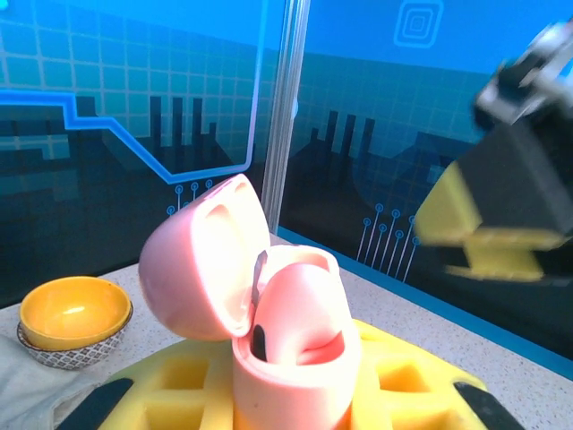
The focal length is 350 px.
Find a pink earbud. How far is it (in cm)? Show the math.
Position in the image: (301, 313)
Opposite edges: (256, 309), (347, 320)
Size in the image = √((347 − 256)² + (320 − 309)²) = 92 px
Actual size ≈ 1.8 cm
Depth = focal length × actual size / size in the image = 350 × 1.8 / 92 = 6.8 cm
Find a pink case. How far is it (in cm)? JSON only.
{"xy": [198, 260], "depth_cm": 5.7}
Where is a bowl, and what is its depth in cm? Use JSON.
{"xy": [72, 313], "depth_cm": 43.4}
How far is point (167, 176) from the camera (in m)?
0.642
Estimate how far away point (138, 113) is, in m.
0.558
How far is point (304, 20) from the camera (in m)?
0.725
